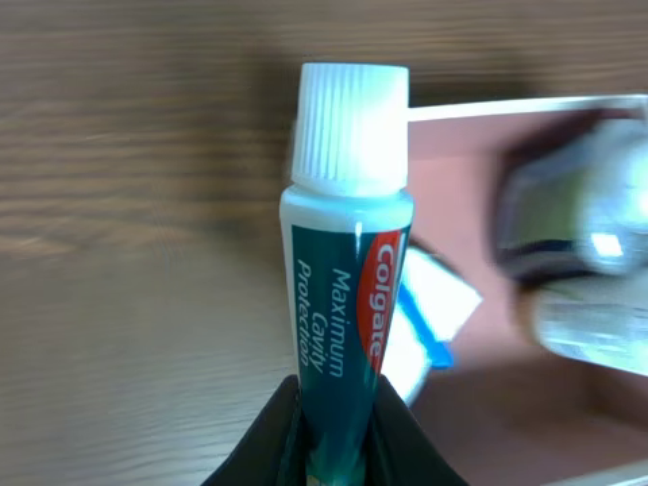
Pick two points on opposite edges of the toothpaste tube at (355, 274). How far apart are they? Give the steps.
Real span ≈ 1.6 cm
Edge pixels: (286, 274), (401, 274)
Apparent span = 401 - 286 = 115 px
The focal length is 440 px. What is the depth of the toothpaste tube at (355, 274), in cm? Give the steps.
Distance = focal length × real span / apparent span = 440 × 1.6 / 115 = 6.1 cm
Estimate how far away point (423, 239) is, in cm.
29.9
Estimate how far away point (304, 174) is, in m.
0.06
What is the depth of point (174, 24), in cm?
28.9
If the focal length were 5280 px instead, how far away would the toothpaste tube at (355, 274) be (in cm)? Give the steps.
Distance = focal length × real span / apparent span = 5280 × 1.6 / 115 = 73.5 cm
